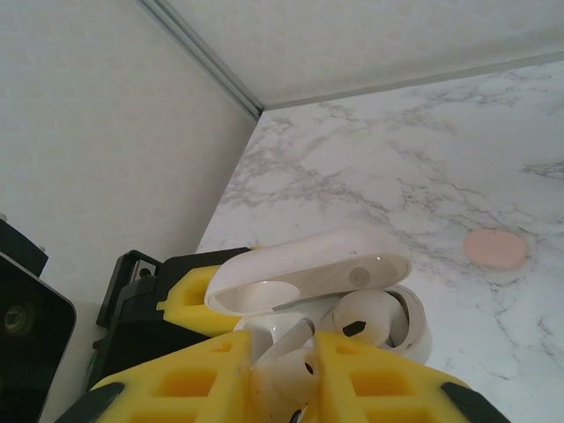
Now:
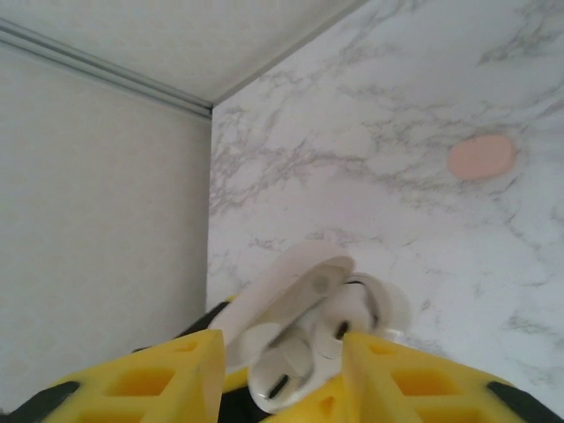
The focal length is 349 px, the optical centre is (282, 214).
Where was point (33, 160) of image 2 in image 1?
[90, 84]
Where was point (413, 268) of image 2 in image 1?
hidden
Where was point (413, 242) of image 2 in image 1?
hidden
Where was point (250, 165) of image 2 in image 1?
[278, 174]
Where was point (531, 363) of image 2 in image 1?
out of view
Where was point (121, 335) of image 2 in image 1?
[91, 275]
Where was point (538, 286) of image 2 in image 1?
[504, 380]
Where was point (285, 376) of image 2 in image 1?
moved
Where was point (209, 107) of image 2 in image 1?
[259, 109]
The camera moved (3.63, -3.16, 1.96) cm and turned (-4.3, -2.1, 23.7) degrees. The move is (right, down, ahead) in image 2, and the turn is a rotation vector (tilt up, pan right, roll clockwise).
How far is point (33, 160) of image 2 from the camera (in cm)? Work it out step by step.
In image 1: (90, 84)
Lens distortion: small
With the camera's turn undone = (90, 84) rotated by (4.3, 2.1, -23.7) degrees = (61, 144)
Parallax in x = 61 - 33 = 28 px
Pixels from centre = 61 - 282 = -221 px
Depth = (focal length * move right - pixels from centre * move ahead) / parallax = (349 * 3.63 - (-221) * 1.96) / 28 = (1266.87 - (-433.16)) / 28 = 1700.03 / 28 = 60.7 cm
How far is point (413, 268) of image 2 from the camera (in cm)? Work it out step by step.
In image 1: hidden, so can't triangulate
Estimated depth: about 39.9 cm
